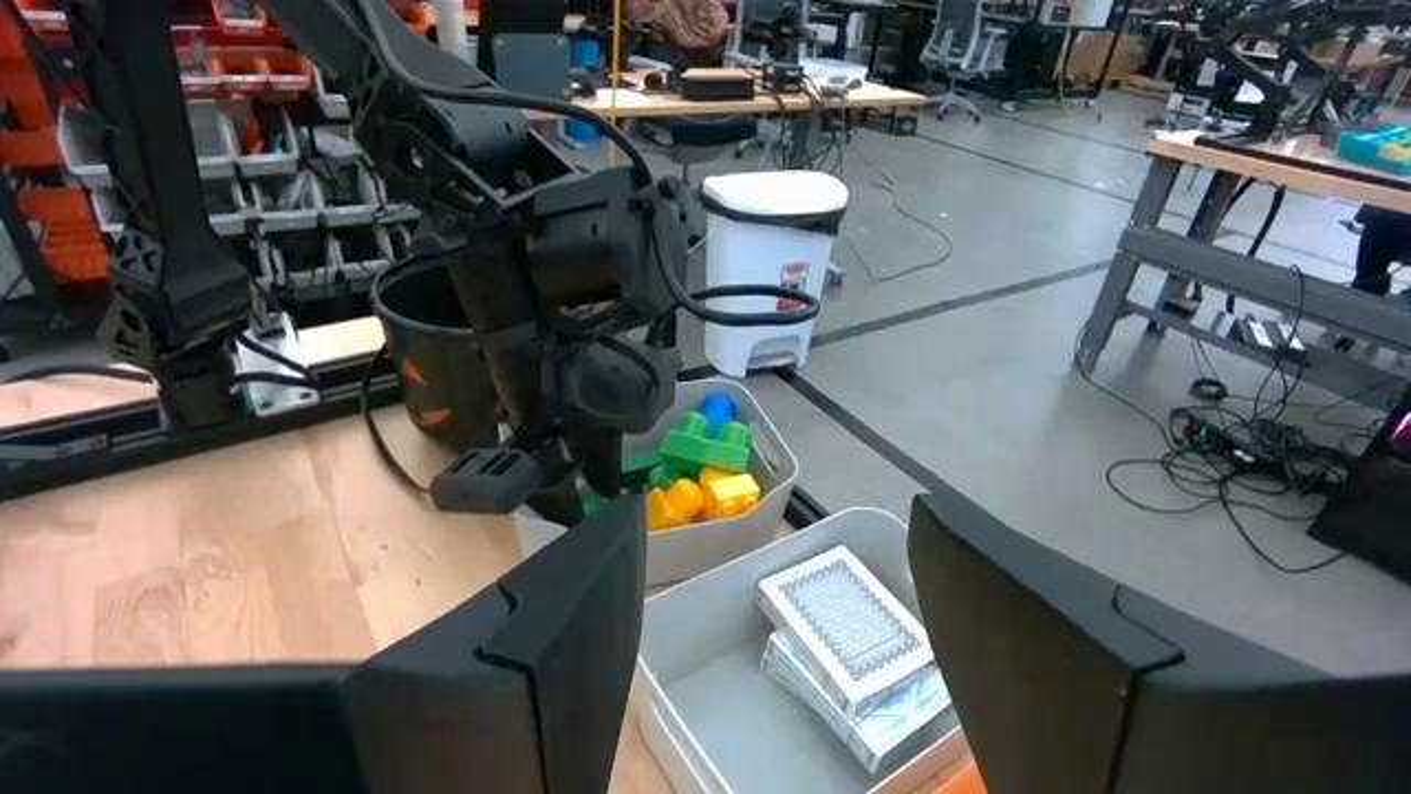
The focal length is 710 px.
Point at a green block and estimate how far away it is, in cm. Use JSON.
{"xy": [693, 451], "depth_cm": 51.8}
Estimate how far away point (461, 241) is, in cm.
36.9
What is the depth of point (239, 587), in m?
0.469
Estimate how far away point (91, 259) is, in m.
2.105
